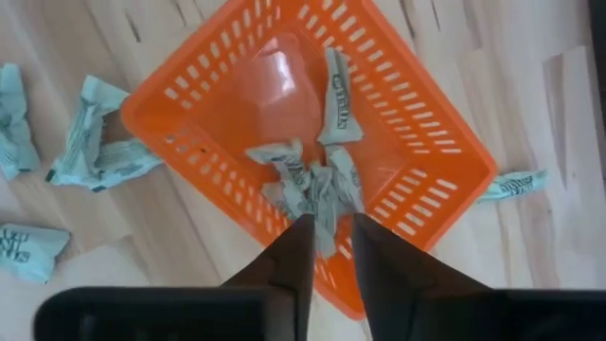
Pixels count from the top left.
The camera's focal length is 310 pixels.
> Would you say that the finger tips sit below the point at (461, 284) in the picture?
no
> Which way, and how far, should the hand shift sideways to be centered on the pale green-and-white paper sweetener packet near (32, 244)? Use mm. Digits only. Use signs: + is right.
-158
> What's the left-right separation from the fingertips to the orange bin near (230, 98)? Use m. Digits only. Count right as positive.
-0.054
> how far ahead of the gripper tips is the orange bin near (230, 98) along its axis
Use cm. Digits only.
9.0
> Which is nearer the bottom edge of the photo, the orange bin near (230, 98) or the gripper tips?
the gripper tips
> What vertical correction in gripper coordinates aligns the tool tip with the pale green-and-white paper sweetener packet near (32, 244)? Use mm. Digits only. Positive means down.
39
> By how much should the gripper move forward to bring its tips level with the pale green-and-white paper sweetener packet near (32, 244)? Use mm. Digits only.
45
